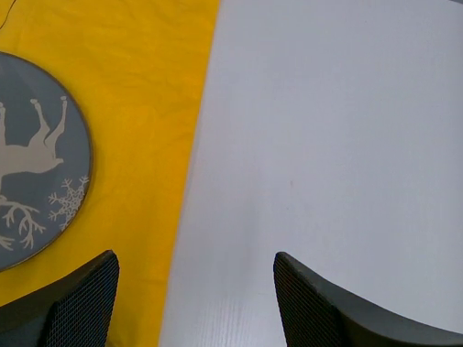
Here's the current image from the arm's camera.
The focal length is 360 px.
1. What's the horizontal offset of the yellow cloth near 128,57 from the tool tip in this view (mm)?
74 left
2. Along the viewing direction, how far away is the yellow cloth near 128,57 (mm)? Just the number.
374
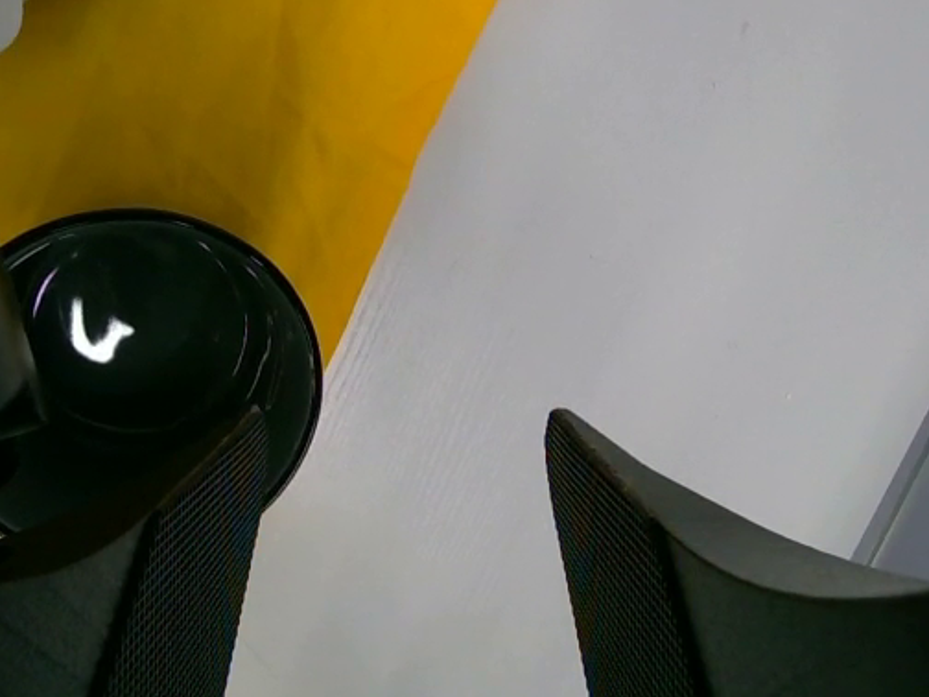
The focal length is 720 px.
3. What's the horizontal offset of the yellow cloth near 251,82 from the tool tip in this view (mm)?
53 left
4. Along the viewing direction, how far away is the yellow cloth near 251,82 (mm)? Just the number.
243
